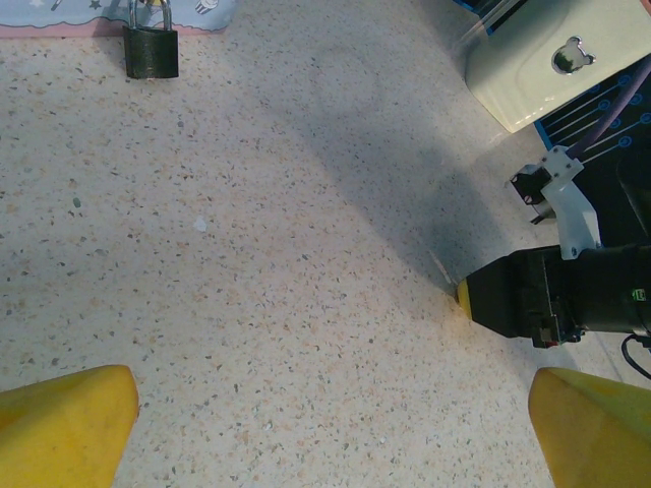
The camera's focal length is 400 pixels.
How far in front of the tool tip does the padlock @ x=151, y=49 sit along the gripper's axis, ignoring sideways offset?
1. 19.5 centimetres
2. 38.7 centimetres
1
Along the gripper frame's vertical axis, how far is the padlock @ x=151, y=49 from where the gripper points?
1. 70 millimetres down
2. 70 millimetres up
2
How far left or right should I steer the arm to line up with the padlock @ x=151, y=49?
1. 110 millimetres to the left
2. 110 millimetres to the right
1
